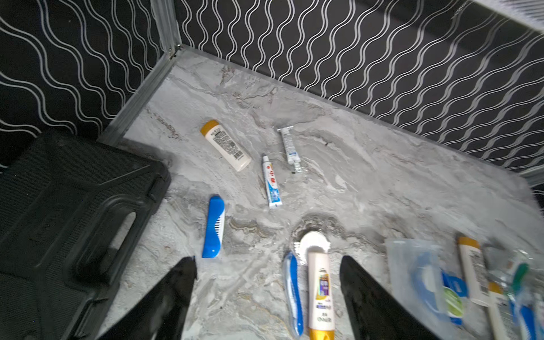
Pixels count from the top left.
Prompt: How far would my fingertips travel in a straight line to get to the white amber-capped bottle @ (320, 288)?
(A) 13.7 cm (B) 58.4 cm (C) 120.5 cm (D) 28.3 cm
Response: D

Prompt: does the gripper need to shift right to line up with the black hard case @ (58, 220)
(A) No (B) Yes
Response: A

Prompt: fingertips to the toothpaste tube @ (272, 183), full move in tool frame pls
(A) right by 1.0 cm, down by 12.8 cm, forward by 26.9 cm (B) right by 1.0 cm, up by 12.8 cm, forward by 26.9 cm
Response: A

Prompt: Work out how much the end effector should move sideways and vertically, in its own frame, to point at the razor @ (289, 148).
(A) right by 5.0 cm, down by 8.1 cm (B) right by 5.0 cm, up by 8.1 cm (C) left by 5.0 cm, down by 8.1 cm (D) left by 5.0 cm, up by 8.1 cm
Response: A

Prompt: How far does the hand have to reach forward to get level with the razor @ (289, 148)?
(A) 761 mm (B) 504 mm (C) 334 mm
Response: C

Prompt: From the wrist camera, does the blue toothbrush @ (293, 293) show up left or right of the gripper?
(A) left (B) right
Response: B

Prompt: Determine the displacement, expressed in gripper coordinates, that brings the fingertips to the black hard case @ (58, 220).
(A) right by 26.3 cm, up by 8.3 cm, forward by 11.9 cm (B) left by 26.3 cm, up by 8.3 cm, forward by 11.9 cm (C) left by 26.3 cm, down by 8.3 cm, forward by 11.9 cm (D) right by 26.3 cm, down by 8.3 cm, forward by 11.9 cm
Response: C

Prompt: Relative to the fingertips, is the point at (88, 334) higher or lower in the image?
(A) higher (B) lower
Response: B

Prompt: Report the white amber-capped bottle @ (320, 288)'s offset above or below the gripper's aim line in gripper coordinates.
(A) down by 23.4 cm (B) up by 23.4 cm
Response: A

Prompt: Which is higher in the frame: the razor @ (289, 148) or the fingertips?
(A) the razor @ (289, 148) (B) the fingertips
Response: A

